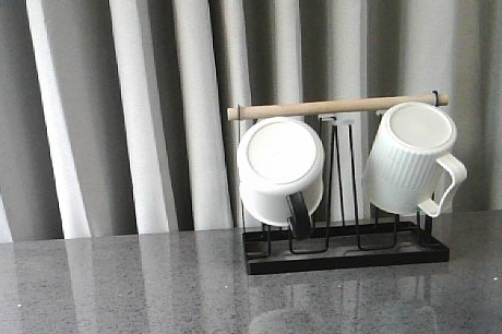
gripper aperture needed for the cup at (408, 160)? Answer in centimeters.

Approx. 10.1cm

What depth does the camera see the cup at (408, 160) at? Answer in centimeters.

Approx. 54.4cm

